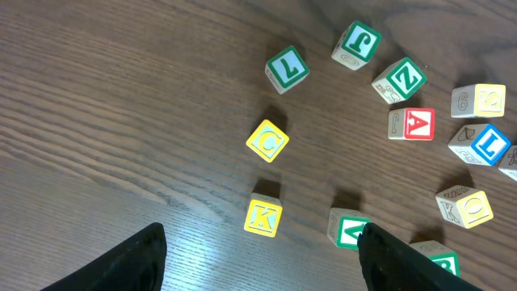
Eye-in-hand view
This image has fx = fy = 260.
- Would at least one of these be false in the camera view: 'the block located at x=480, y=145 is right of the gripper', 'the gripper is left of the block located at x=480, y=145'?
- No.
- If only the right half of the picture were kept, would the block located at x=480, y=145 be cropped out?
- No.
